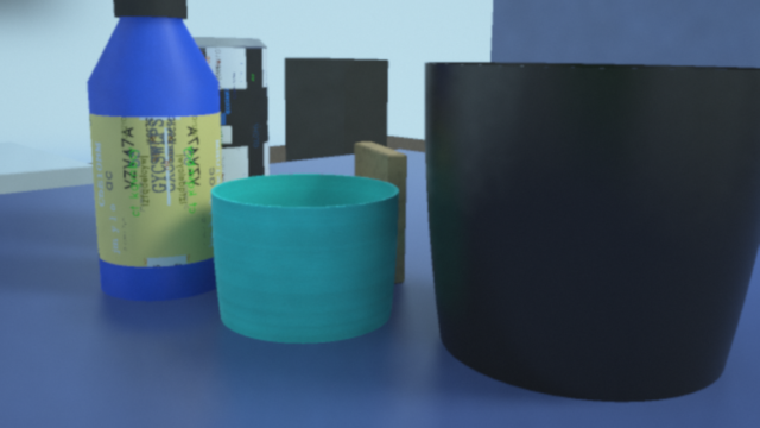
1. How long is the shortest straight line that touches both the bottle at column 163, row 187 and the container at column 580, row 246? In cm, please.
10
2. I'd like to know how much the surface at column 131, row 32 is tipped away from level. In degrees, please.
61
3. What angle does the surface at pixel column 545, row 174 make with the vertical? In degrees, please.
4
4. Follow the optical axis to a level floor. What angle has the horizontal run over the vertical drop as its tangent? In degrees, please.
78
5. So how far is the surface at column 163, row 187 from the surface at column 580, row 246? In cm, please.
17
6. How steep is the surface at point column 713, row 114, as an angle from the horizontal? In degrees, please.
89
